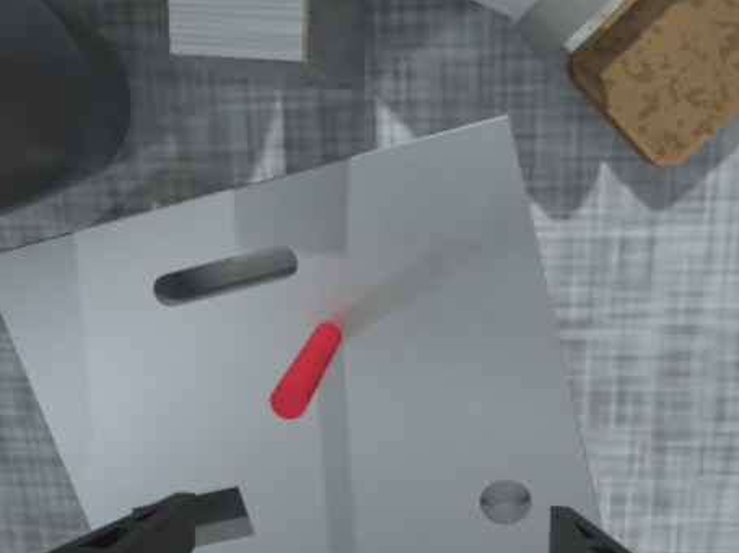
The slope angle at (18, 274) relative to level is 0°.
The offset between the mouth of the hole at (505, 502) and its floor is 0.8 centimetres.
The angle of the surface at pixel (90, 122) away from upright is 7°.
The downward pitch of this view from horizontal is 74°.
